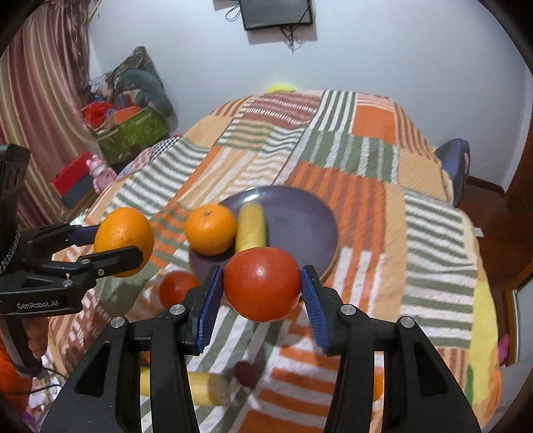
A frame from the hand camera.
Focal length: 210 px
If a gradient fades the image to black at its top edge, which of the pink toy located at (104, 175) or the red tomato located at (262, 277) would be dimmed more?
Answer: The pink toy
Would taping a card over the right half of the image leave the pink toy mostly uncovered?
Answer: Yes
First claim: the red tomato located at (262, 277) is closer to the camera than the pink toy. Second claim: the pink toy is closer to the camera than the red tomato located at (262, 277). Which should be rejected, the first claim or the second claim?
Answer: The second claim
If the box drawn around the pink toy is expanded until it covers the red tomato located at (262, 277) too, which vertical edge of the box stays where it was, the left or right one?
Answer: Left
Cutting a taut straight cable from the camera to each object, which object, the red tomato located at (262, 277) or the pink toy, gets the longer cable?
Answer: The pink toy
